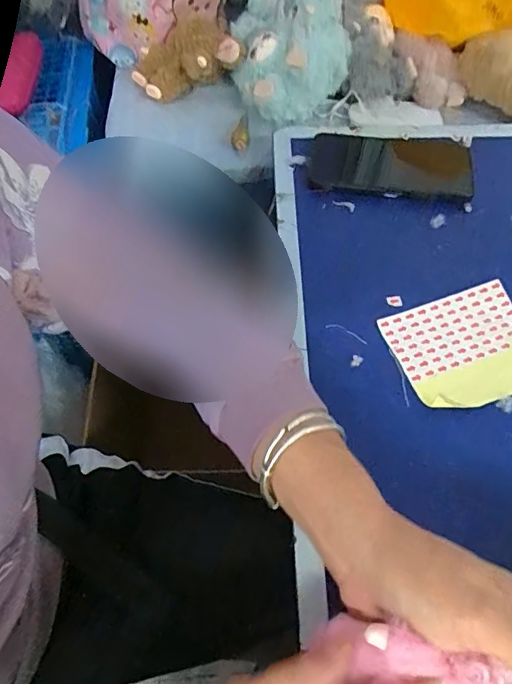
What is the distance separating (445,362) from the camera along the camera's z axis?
0.411 metres

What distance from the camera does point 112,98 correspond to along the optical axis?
2.144 feet

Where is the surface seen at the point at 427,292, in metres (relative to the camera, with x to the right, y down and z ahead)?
(0.153, -0.045, 0.445)

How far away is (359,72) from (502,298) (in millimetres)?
331

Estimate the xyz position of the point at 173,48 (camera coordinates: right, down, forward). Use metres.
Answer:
(-0.101, -0.356, 0.606)

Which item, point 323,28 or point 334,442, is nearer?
point 334,442

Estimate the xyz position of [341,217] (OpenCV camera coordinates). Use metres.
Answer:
(0.085, -0.123, 0.492)

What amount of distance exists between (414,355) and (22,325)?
298mm

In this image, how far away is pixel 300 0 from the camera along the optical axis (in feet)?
1.888

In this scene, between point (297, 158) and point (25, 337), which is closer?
point (25, 337)

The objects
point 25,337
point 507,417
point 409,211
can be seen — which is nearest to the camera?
point 25,337

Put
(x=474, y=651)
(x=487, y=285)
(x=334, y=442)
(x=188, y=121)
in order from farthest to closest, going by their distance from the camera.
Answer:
(x=188, y=121) > (x=487, y=285) > (x=334, y=442) > (x=474, y=651)

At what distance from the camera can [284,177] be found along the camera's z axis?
20.54 inches

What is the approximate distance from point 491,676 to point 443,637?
0.023 m

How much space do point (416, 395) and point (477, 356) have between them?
0.229ft

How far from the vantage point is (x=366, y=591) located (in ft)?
0.864

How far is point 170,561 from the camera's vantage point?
48.8 centimetres

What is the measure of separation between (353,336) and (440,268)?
0.112 metres

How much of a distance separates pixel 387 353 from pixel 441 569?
0.660 feet

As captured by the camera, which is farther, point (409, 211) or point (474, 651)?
point (409, 211)

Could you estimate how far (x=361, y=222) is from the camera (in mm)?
490

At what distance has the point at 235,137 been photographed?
1.843 ft

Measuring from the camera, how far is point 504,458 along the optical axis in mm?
375
